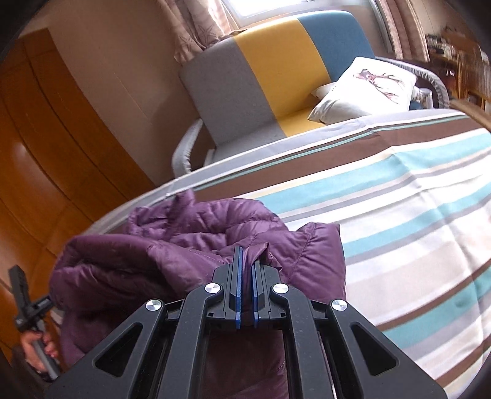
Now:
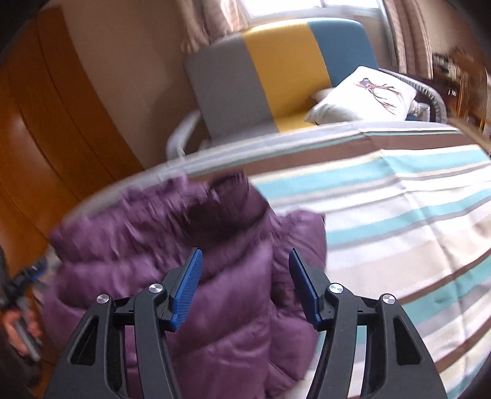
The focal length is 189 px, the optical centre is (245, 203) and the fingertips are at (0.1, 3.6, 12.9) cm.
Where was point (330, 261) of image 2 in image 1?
[349, 275]
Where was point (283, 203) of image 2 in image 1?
[298, 215]
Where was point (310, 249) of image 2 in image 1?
[329, 269]
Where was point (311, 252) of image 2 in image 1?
[330, 271]
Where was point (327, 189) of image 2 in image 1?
[341, 195]
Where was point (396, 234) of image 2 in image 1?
[414, 239]
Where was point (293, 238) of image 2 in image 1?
[309, 258]
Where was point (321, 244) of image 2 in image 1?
[339, 260]
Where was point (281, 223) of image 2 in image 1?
[295, 240]
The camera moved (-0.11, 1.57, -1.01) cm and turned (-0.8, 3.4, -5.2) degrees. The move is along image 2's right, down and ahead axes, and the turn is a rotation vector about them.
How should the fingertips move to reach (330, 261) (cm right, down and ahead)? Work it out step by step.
Same point in image 1: (349, 275)
Lens distortion: too large to triangulate
Estimated depth ≈ 16.0 cm
Right of the camera ≈ 8.1 cm
Down from the camera ≈ 5.5 cm
Offset = (right, down, depth) − fingertips = (8.1, 5.5, 16.0) − (0.1, 3.6, 12.9) = (8.0, 1.9, 3.1) cm
If I closed now, would that point be between the fingertips? no
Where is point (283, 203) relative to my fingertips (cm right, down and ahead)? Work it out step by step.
Same point in image 1: (298, 215)
Lens distortion: small
With the camera's turn undone = (298, 215) rotated by (0.8, -3.4, 5.2) degrees = (285, 216)
Disparity in y = 216 − 203 = 13 px
Pixels from centre = 216 − 203 = 13 px
Depth = (focal length × move down − pixels from centre × move ahead) ÷ disparity = (189 × 1.57 − 13 × (-1.01)) ÷ 13 = (296.73 − (-13.13)) ÷ 13 = 309.86 ÷ 13 = 23.8 cm
Right of the camera ≈ 4.9 cm
Down from the camera ≈ 0.1 cm
Offset = (right, down, depth) − fingertips = (4.9, 0.1, 23.8) − (0.1, 3.6, 12.9) = (4.8, -3.5, 10.9) cm
If I closed now, would that point be between the fingertips? no
